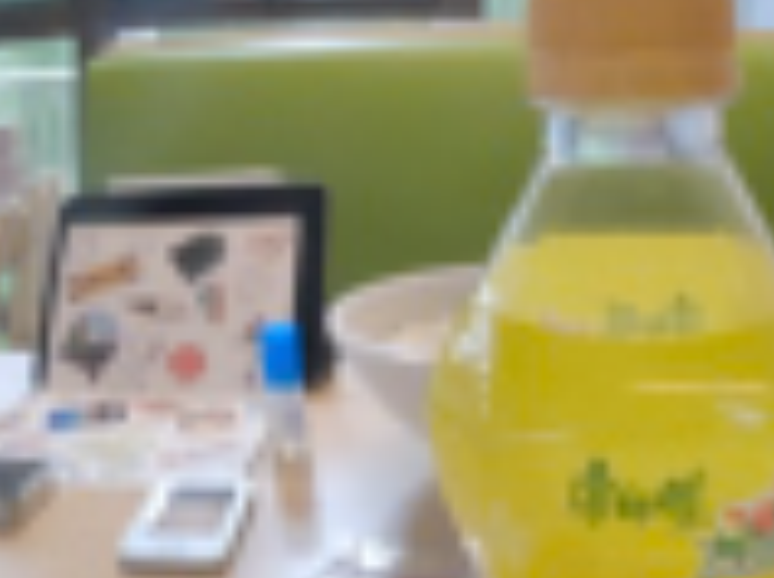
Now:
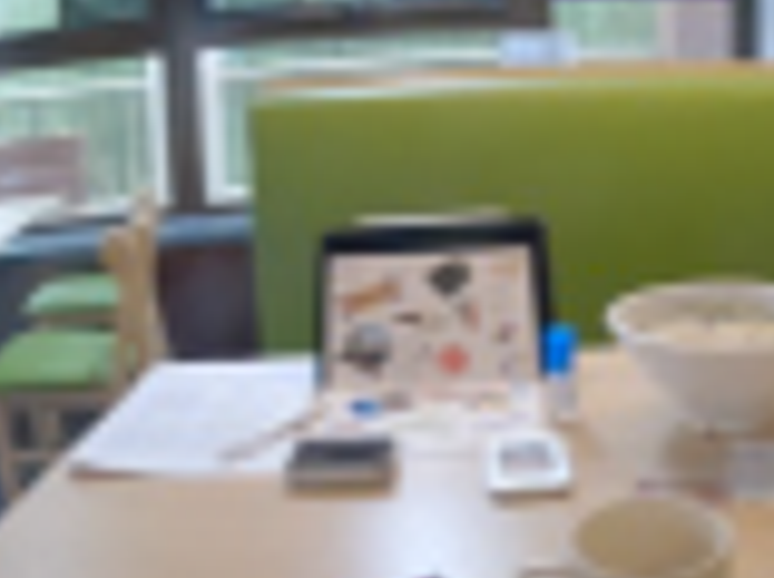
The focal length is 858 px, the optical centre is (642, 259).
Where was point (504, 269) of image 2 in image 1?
[265, 247]
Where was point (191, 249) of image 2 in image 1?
hidden
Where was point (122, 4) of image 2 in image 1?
out of view
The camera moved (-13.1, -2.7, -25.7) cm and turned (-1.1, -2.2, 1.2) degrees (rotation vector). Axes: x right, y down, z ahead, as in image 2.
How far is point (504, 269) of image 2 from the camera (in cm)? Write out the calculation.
Same point in image 1: (265, 247)
Lens distortion: too large to triangulate
Estimated depth ~ 91.0 cm
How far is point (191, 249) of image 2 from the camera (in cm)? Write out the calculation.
Same point in image 1: hidden, so can't triangulate
Estimated depth ~ 278.8 cm
